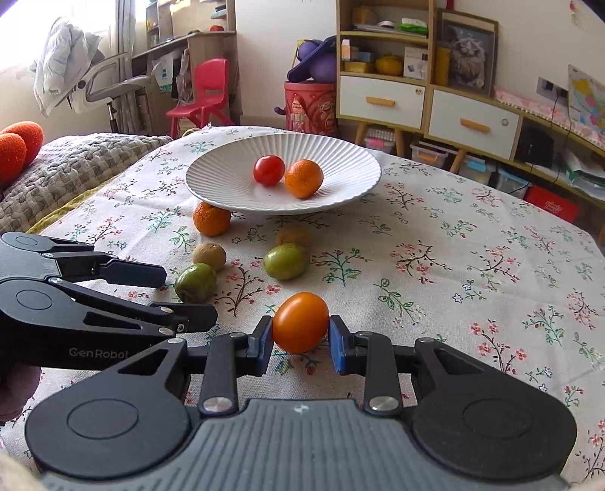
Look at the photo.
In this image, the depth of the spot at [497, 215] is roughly 30 centimetres.
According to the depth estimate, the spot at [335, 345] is 11 centimetres from the camera.
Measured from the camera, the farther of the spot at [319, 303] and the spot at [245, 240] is the spot at [245, 240].
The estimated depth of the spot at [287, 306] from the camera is 14 centimetres.
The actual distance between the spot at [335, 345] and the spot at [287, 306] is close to 4 centimetres.
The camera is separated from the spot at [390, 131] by 108 centimetres.
